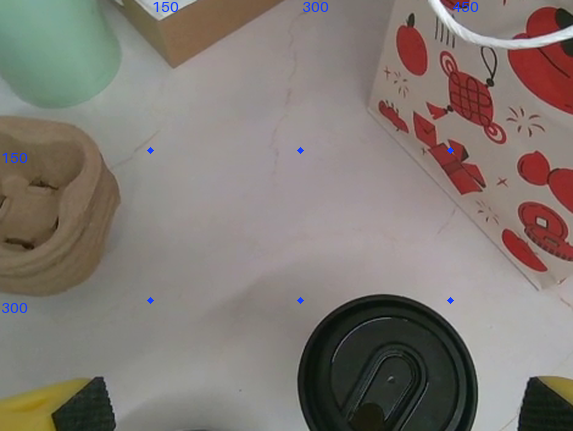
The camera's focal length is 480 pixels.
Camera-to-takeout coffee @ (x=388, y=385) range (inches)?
8.9 inches
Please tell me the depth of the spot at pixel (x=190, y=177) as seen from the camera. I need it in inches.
16.0 inches
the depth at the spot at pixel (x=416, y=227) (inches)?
15.1 inches
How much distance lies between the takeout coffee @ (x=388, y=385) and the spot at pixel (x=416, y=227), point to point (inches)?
7.2 inches
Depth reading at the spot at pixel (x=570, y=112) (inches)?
9.1 inches
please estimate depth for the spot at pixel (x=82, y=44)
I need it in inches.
15.8 inches
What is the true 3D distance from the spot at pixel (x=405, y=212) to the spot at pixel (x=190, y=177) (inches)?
7.1 inches
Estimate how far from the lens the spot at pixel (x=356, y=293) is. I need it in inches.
14.3 inches
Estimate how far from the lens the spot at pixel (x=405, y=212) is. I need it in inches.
15.3 inches
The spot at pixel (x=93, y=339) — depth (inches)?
14.0 inches
